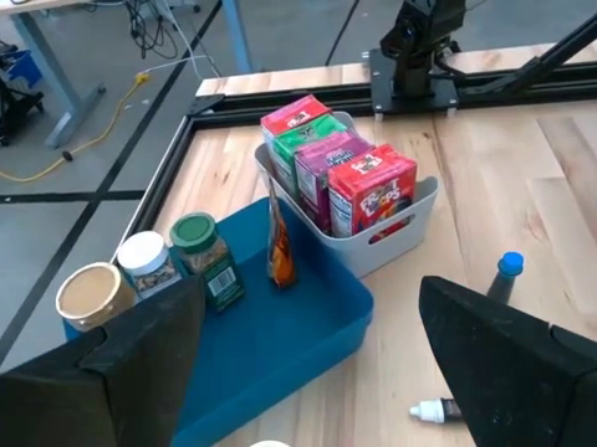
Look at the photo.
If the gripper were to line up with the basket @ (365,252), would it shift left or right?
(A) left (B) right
(B)

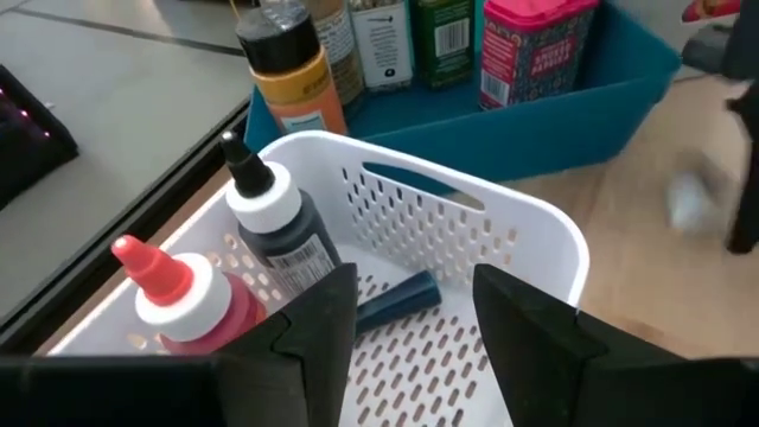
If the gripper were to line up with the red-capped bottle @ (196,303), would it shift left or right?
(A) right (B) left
(B)

